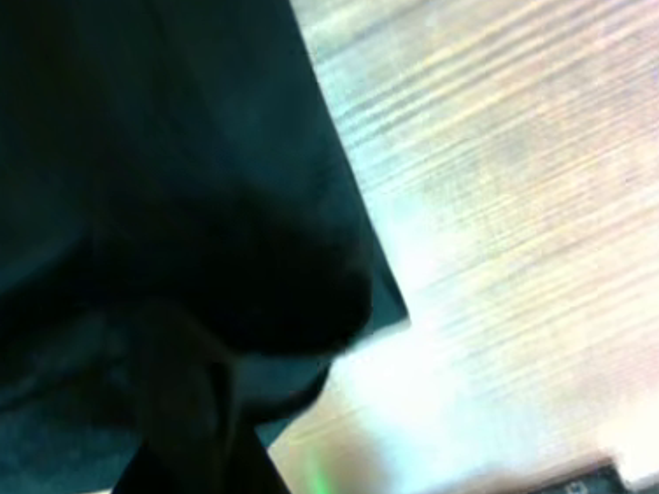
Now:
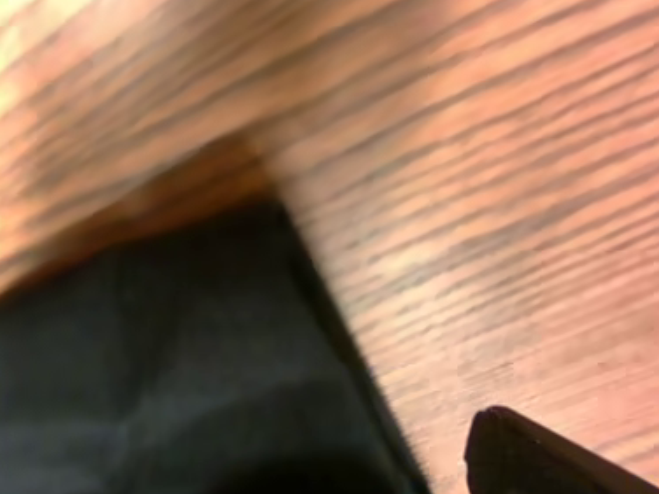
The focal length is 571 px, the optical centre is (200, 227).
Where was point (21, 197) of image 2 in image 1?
out of view
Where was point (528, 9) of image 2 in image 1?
out of view
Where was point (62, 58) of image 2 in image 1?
out of view
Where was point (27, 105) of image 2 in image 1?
out of view
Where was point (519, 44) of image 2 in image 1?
out of view
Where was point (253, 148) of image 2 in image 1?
out of view
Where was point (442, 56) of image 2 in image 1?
out of view
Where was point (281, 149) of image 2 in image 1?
out of view
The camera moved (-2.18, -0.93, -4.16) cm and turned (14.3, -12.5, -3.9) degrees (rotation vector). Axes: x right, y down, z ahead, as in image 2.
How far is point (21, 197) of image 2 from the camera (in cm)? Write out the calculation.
Same point in image 1: out of view, so can't triangulate
Depth by eye: about 15.4 cm
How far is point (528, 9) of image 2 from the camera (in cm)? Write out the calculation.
Same point in image 1: out of view, so can't triangulate
Depth by eye: about 12.7 cm
